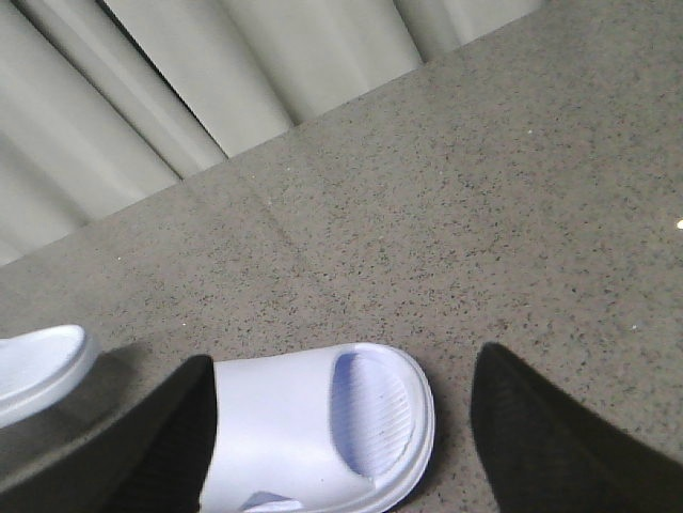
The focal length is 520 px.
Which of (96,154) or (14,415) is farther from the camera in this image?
(96,154)

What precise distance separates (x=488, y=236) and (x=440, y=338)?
8.3cm

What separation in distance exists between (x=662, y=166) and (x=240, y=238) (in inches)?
13.87

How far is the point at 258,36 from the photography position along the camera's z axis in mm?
579

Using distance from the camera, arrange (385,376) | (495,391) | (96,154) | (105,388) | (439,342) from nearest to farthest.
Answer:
(495,391) → (385,376) → (439,342) → (105,388) → (96,154)

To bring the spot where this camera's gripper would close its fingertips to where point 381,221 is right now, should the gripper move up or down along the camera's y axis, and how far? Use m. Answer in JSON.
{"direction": "up", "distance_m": 0.051}

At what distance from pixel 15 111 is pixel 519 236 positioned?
60.8 centimetres

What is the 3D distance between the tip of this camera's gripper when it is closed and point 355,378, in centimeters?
18.8

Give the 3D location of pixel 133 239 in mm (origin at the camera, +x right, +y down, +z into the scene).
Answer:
(-252, -6, 626)

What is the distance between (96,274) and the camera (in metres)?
0.609

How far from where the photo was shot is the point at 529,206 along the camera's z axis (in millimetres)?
353

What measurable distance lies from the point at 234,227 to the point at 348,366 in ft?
0.883

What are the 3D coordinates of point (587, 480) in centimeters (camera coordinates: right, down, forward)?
(3.1, 3.0, 6.6)

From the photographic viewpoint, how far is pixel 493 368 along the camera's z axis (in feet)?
0.330

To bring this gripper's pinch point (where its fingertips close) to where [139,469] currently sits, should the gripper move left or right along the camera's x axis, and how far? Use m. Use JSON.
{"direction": "left", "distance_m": 0.029}

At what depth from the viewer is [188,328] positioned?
447mm

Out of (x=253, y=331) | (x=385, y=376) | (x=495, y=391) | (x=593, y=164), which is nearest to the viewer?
(x=495, y=391)

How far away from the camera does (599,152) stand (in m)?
0.356

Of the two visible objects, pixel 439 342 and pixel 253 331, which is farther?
pixel 253 331

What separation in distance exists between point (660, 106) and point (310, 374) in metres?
0.295

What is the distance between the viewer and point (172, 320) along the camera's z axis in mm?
467

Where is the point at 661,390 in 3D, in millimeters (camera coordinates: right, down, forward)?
(141, 65, 236)

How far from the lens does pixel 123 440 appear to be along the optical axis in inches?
3.14

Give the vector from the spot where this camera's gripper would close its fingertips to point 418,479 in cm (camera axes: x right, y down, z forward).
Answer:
(3.3, 7.6, 12.6)

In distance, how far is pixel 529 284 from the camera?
309 millimetres

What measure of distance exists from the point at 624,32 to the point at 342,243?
0.293 m

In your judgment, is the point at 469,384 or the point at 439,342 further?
the point at 439,342
